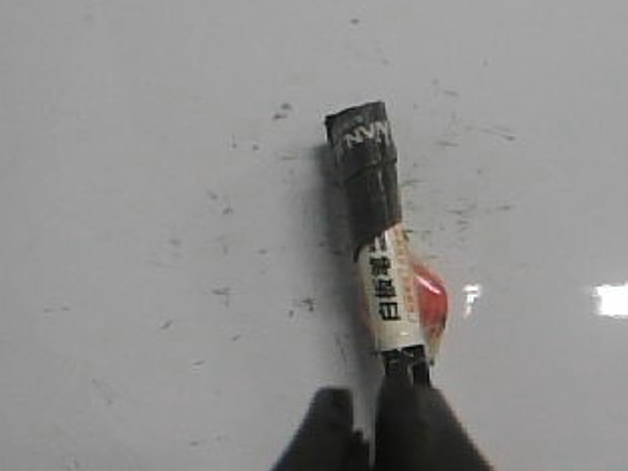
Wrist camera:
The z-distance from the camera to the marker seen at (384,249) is 0.288 m.
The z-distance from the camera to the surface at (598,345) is 0.328 m.
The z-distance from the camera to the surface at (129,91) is 0.352 m.
